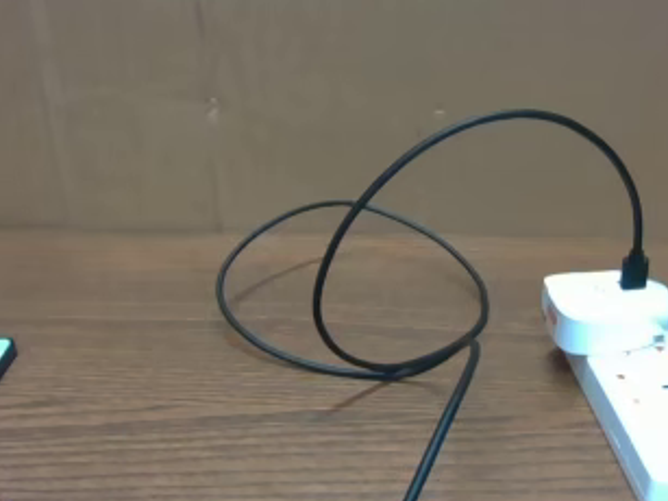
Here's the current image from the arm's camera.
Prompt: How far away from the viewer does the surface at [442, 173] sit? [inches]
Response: 24.0 inches

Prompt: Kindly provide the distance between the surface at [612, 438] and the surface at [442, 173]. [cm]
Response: 30.1 centimeters

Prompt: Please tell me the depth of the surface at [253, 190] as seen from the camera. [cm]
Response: 63.9 centimeters

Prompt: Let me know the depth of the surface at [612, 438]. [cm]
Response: 36.5 centimeters

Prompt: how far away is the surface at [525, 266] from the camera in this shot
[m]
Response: 0.567 meters

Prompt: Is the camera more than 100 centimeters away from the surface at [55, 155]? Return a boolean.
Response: False

